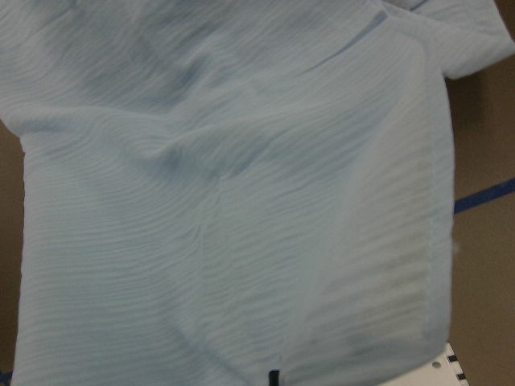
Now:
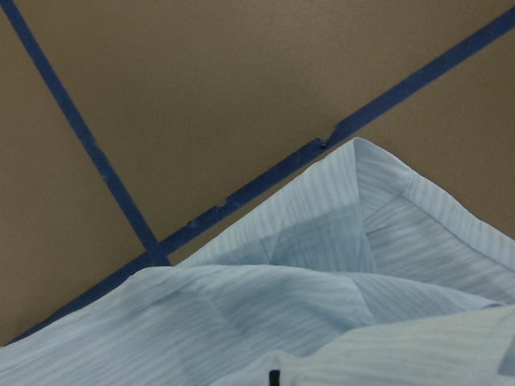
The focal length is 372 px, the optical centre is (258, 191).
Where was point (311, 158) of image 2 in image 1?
out of view
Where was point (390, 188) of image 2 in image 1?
out of view
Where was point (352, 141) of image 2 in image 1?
out of view
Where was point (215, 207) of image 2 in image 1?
out of view
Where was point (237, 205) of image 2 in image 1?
out of view
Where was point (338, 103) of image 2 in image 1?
out of view
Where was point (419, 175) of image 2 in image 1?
out of view
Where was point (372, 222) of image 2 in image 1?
out of view
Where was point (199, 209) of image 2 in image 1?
out of view
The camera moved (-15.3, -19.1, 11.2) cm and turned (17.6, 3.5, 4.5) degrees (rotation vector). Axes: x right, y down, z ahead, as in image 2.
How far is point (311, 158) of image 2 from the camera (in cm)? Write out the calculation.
Same point in image 1: out of view, so can't triangulate
Depth by eye ≈ 21.7 cm
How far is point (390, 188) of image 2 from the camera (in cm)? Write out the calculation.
Same point in image 1: out of view, so can't triangulate
Depth by eye ≈ 20.9 cm
